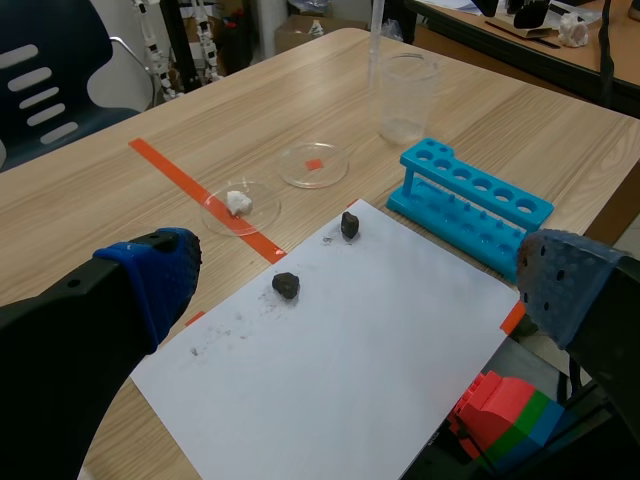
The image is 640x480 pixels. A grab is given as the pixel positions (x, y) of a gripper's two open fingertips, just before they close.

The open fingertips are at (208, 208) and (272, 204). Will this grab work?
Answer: Yes

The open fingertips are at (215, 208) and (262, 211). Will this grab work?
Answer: Yes

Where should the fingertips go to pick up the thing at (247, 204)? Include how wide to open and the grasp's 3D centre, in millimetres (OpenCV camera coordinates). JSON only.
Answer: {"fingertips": [[219, 210], [261, 202]], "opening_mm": 49, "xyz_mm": [-96, -48, 459]}

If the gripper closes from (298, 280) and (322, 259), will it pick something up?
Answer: No

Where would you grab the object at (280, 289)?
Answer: [[262, 291], [310, 284]]

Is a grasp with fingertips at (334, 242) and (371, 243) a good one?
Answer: No

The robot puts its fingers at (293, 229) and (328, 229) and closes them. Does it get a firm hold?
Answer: No

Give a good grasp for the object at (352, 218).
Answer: [[331, 229], [367, 231]]

